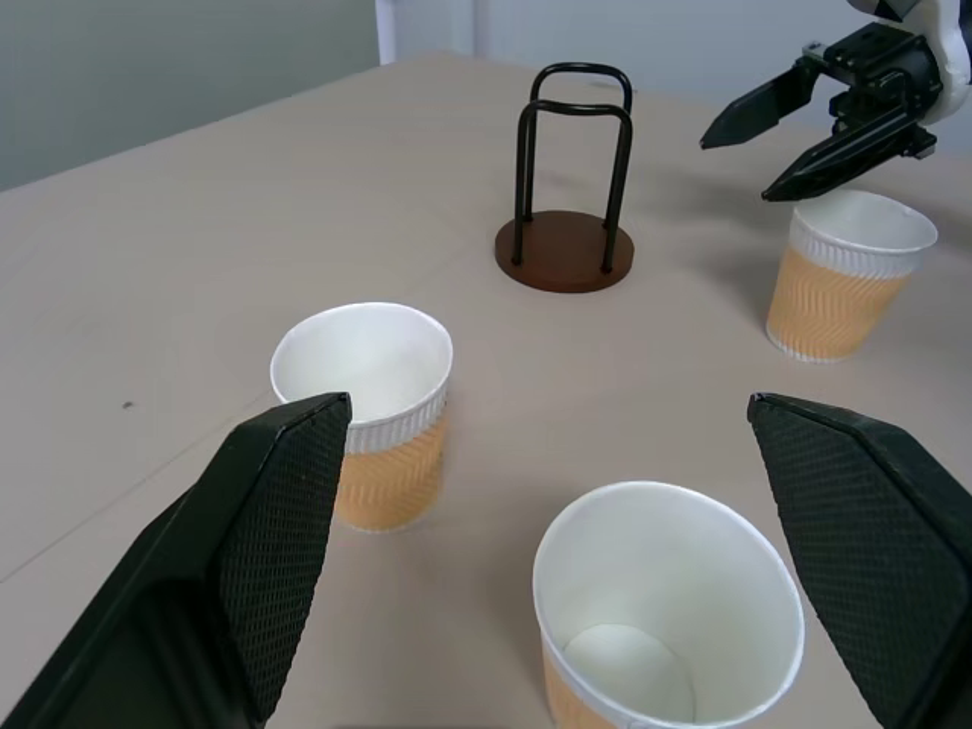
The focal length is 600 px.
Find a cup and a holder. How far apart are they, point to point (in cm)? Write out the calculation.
Cup: at (383, 353), depth: about 26.4 cm
Holder: at (565, 251), depth: about 44.4 cm
Offset in the image plane: about 13.1 cm
Depth offset = 44.4 - 26.4 = 18.0 cm
Distance = sqrt(offset in the image plane^2 + depth offset^2) = sqrt(13.1^2 + 18.0^2) = 22.3 cm
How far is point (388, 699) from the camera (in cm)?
22.8
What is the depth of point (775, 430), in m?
0.097
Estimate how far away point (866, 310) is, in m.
0.320
